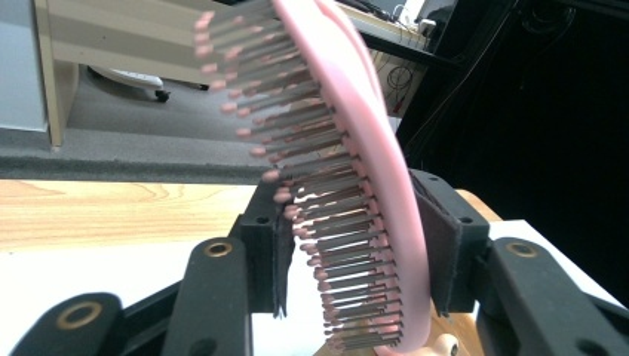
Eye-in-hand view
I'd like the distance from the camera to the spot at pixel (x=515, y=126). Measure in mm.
1297 mm
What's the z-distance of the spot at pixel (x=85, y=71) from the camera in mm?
1596 mm
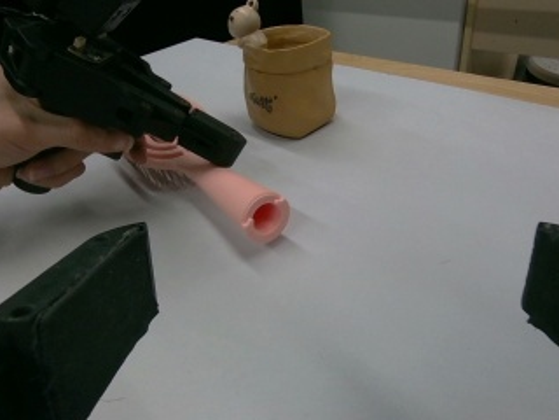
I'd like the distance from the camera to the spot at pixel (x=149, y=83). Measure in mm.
247 mm
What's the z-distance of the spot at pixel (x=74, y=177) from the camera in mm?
270 mm
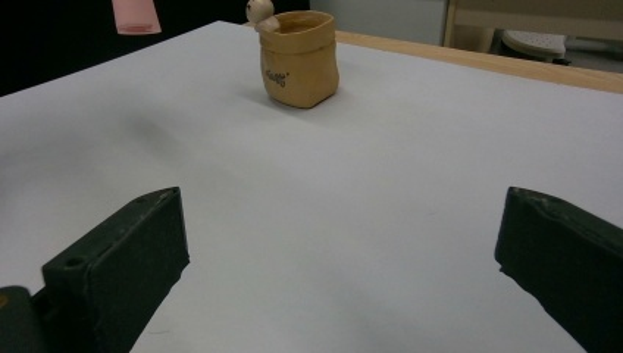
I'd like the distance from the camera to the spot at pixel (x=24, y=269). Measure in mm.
213 mm
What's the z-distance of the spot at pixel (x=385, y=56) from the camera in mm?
413 mm
